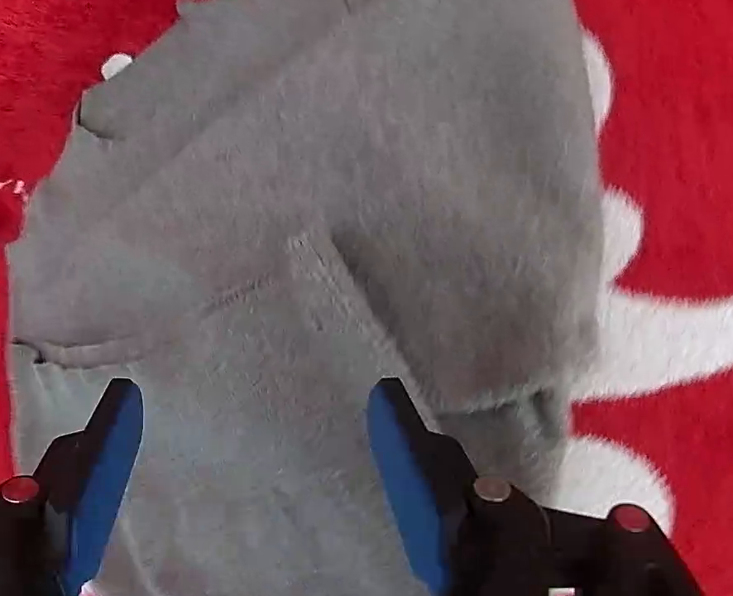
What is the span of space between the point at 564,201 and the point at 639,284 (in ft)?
0.110

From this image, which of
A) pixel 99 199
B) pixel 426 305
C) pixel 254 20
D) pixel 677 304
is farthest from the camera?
pixel 99 199

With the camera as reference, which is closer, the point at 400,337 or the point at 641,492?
the point at 641,492

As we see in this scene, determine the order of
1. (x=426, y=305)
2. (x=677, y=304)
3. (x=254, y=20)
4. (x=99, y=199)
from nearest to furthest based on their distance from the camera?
(x=677, y=304) → (x=426, y=305) → (x=254, y=20) → (x=99, y=199)

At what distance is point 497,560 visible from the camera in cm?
7.0

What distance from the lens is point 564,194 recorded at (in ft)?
0.461

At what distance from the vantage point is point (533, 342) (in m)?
0.145

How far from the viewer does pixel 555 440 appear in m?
0.146

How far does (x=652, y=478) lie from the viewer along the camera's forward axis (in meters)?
0.131

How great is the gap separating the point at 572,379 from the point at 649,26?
11.3 cm

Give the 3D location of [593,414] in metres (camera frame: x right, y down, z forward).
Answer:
(0.071, 0.035, 0.143)

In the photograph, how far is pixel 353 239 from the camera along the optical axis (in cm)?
17.9

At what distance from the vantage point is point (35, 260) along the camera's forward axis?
0.343m

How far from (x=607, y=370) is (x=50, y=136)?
0.433 metres

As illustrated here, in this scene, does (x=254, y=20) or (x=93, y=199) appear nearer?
(x=254, y=20)

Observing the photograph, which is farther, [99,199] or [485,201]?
[99,199]

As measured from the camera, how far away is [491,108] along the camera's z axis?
0.149 metres

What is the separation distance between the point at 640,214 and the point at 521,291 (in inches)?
1.74

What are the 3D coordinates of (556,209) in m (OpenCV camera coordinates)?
(0.057, -0.025, 0.141)

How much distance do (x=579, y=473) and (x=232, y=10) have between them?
26.1 cm

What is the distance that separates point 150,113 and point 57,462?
0.254 meters

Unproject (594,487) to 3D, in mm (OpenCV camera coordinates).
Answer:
(74, 59, 140)

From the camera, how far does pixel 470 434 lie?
158mm
